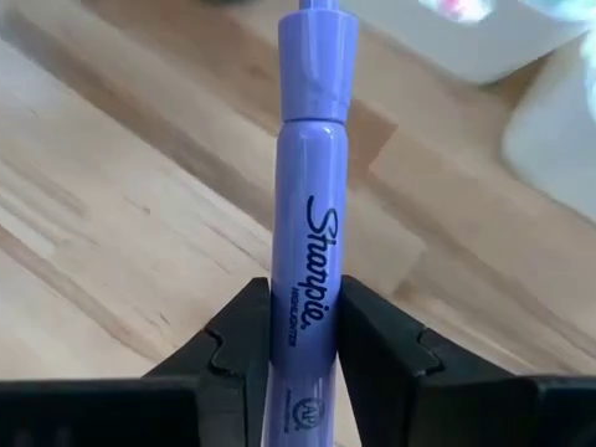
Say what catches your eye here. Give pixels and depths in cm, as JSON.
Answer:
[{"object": "purple marker", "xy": [308, 250], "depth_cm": 8.9}]

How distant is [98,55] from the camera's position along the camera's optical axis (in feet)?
0.742

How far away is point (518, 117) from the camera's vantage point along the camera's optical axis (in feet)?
0.696

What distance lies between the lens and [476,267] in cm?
22.1

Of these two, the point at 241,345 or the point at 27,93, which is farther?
the point at 27,93

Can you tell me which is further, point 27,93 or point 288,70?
point 27,93

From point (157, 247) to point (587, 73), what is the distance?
0.677 ft

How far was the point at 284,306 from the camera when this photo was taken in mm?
90

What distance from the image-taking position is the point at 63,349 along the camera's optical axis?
0.214 metres

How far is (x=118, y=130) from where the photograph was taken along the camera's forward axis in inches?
8.79

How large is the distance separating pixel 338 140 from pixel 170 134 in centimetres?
16.0

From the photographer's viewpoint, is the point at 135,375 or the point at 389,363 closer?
the point at 389,363

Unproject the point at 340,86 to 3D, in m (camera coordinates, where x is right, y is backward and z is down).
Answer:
(0.009, -0.089, -0.030)

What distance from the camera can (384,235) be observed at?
222mm

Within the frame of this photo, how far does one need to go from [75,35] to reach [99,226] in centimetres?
11.5

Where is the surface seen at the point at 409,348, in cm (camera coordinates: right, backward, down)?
(1.8, -6.8, 2.1)

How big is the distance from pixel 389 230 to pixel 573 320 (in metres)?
0.106

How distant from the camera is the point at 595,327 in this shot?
0.724ft
